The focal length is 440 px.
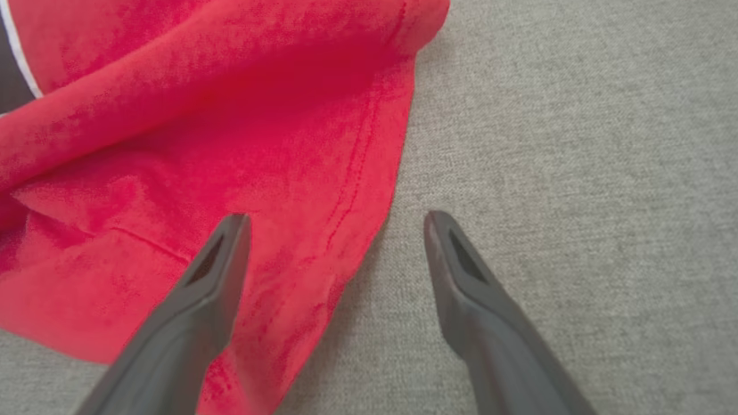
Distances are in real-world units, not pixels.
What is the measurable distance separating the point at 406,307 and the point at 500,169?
52mm

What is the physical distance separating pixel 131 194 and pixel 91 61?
4.5 cm

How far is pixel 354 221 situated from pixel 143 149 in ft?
0.279

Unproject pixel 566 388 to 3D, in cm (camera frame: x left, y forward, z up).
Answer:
(-3.0, 6.5, -2.7)

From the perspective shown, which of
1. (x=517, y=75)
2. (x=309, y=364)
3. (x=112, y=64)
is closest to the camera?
(x=309, y=364)

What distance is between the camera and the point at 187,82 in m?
0.139

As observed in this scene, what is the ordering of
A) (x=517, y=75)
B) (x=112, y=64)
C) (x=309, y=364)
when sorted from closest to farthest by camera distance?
(x=309, y=364) < (x=112, y=64) < (x=517, y=75)

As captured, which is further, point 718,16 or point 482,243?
point 718,16

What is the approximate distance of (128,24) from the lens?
0.460 feet

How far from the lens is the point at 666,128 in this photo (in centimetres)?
12.9

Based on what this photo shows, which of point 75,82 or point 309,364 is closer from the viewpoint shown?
point 309,364

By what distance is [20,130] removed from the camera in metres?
0.135

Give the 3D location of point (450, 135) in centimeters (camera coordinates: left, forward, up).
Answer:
(-2.7, 14.7, 2.4)

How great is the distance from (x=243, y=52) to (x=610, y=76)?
12.2 cm

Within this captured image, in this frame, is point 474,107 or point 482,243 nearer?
point 482,243

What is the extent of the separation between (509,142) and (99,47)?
136 millimetres

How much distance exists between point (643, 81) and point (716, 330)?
83 mm

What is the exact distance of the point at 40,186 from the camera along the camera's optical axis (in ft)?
0.477

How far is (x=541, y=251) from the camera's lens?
116mm

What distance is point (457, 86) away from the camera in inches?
6.28

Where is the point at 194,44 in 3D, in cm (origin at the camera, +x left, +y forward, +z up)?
(5.5, 13.6, 5.2)

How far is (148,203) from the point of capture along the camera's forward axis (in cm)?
14.7

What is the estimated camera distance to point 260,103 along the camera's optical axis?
6.24 inches
